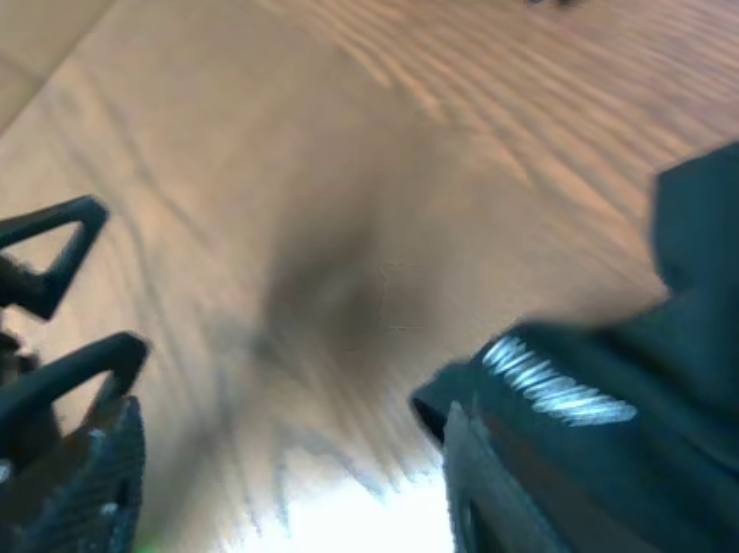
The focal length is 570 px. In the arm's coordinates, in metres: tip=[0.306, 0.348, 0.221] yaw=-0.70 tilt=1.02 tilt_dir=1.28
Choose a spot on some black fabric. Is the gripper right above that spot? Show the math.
Black fabric: pixel (725, 473)
Going straight down, the gripper lands at: (561, 494)
Error right in the image: about 0.065 m
Error up in the image: about 0.005 m
Image right, in the arm's axes = (cos(yaw), sin(yaw)) = (cos(-0.70), sin(-0.70)) = (0.765, -0.644)
Image up, in the arm's axes = (-sin(yaw), cos(yaw)) = (0.644, 0.765)
Move = error right * image right + error up * image up = 0.065 * (0.765, -0.644) + 0.005 * (0.644, 0.765) = (0.053, -0.038) m
Goal = tip + move = (0.306, 0.348) + (0.053, -0.038) = (0.359, 0.310) m
Distance to move = sqrt(0.053^2 + (-0.038)^2) = 0.065 m
Lined up (within 0.02 m)? 0.065 >= 0.02, so no
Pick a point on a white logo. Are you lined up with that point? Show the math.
White logo: pixel (566, 401)
Going straight down, the gripper lands at: (561, 494)
Error right in the image: about 0.013 m
Error up in the image: about 0.037 m
Image right, in the arm's axes = (cos(yaw), sin(yaw)) = (cos(-0.70), sin(-0.70)) = (0.765, -0.644)
Image up, in the arm's axes = (-sin(yaw), cos(yaw)) = (0.644, 0.765)
Move = error right * image right + error up * image up = 0.013 * (0.765, -0.644) + 0.037 * (0.644, 0.765) = (0.034, 0.020) m
Goal = tip + move = (0.306, 0.348) + (0.034, 0.020) = (0.340, 0.368) m
Distance to move = sqrt(0.034^2 + 0.020^2) = 0.039 m
Lined up (within 0.02 m)? 0.039 >= 0.02, so no
